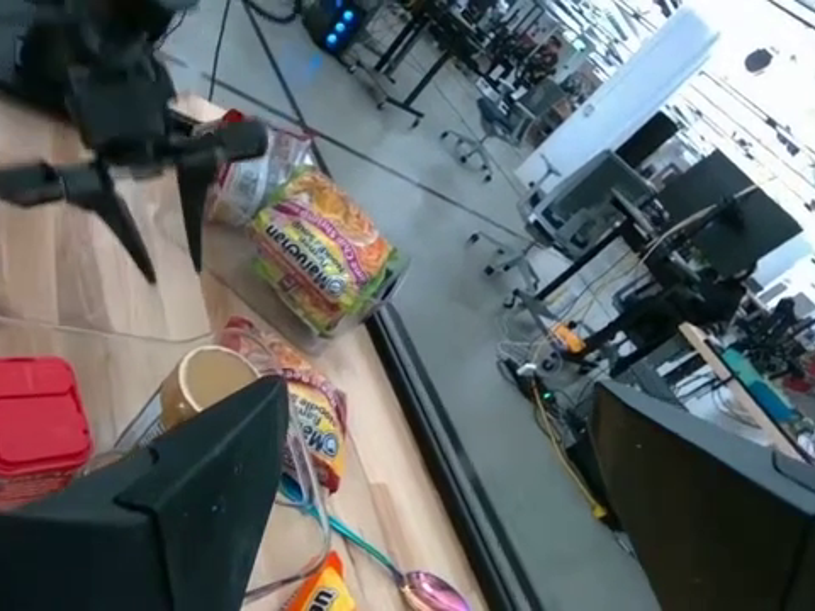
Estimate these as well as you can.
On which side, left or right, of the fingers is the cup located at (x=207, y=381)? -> For the cup located at (x=207, y=381), it's left.
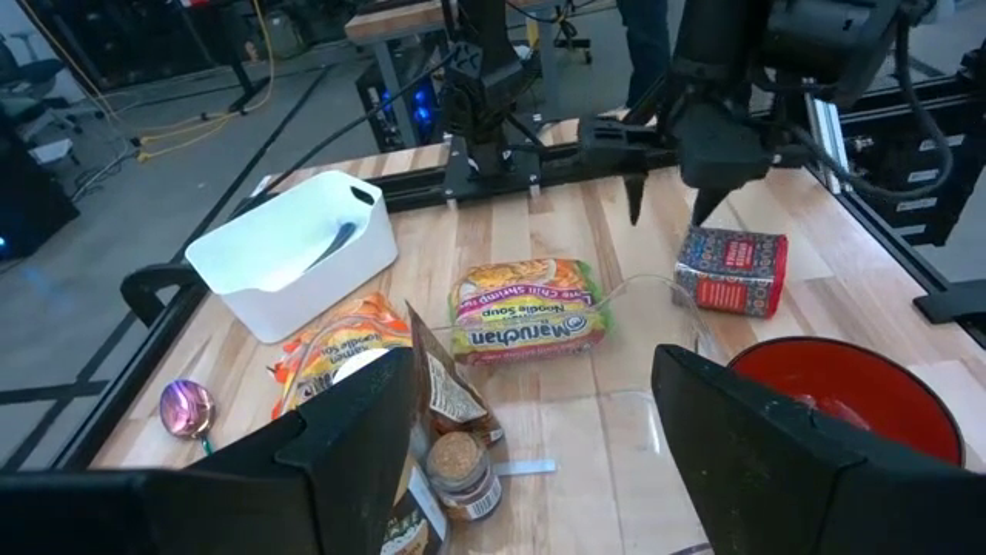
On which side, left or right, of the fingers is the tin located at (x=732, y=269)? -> For the tin, it's right.
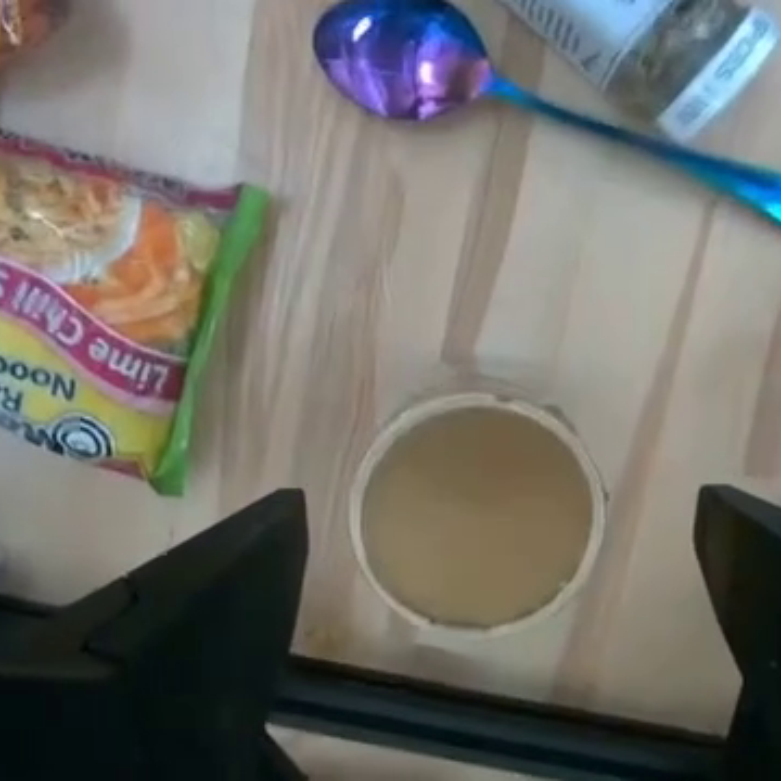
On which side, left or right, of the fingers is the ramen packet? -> For the ramen packet, it's left.
